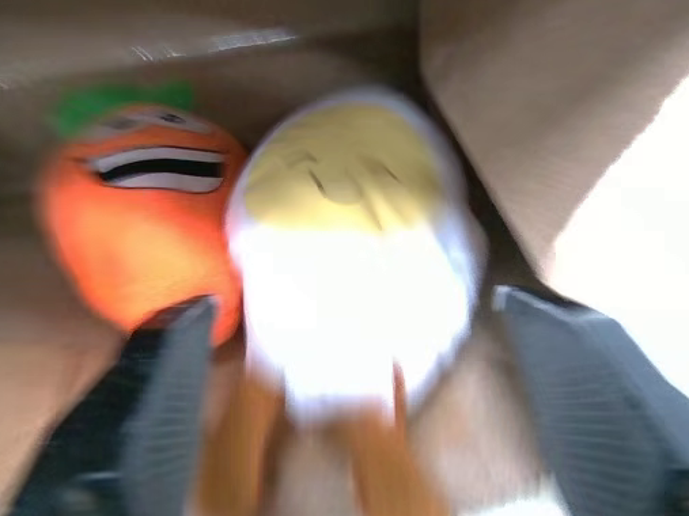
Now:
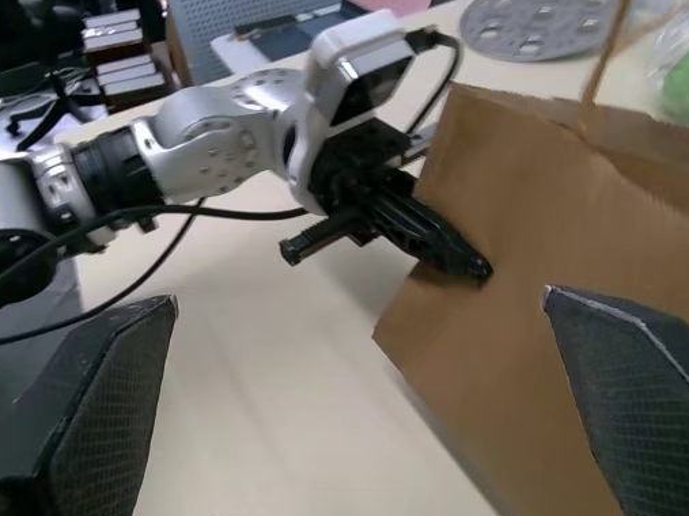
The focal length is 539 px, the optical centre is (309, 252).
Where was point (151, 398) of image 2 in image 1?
on the gripper
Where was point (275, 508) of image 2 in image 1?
out of view
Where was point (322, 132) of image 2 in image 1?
out of view
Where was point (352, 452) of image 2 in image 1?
out of view
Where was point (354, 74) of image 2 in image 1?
out of view
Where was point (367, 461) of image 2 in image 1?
out of view
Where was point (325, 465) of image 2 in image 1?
out of view
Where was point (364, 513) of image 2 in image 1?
out of view
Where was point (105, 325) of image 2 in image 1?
on the gripper
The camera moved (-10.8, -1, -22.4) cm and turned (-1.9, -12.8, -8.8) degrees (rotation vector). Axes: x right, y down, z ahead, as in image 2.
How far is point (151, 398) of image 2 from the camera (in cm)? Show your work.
Match in image 1: it moves with the camera, so can't triangulate
Estimated depth ≈ 8.8 cm
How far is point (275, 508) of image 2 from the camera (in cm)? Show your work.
Match in image 1: out of view, so can't triangulate
Estimated depth ≈ 30.0 cm
